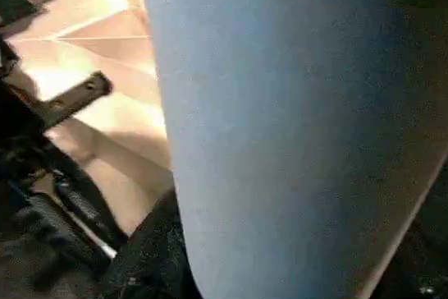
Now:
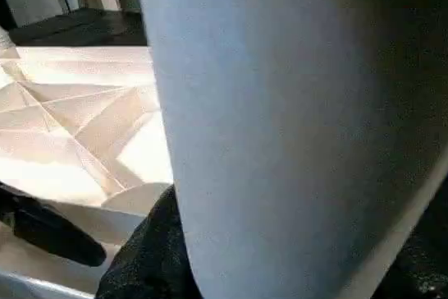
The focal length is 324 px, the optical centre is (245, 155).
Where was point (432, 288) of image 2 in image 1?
on the gripper
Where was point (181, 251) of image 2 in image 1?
on the gripper
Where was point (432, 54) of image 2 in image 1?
on the gripper
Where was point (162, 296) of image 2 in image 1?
on the gripper
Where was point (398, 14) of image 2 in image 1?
on the gripper
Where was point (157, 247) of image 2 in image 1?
on the gripper
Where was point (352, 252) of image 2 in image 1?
on the gripper
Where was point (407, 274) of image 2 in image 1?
on the gripper
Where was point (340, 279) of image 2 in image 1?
on the gripper
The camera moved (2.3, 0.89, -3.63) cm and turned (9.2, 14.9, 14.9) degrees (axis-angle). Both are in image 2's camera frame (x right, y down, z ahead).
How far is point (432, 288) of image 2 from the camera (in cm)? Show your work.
Same point in image 1: it moves with the camera, so can't triangulate
Depth ≈ 6.6 cm
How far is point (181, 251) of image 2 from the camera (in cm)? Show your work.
Same point in image 1: it moves with the camera, so can't triangulate
Depth ≈ 7.3 cm
